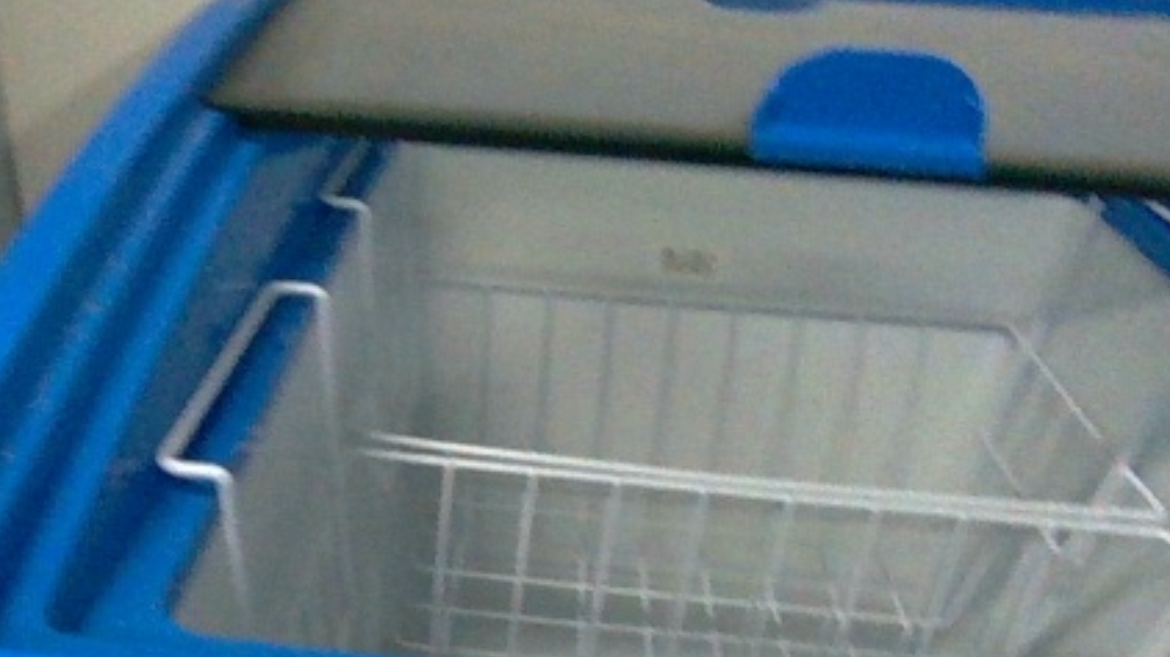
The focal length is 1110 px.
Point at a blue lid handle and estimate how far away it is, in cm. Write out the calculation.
Location: (891, 112)
Endpoints: (762, 104), (986, 118)
Apparent span = √((986 − 762)² + (118 − 104)²) = 224 px
Real span ≈ 7.6 cm
Distance = focal length × real span / apparent span = 1110 × 7.6 / 224 = 37.7 cm
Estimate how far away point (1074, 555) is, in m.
0.576
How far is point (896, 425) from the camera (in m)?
0.743
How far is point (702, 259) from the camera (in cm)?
69.4
